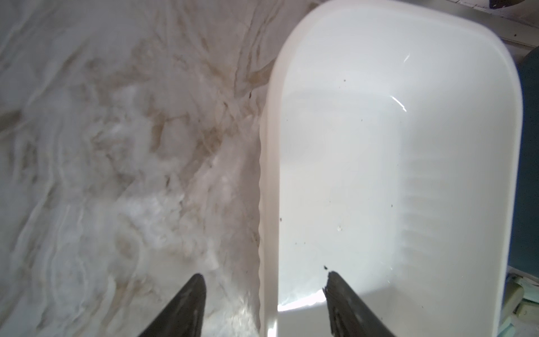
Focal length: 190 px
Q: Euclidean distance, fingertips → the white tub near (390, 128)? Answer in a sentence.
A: Measured from the fingertips, the white tub near (390, 128) is 16.0 centimeters away.
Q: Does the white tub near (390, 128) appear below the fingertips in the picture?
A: No.
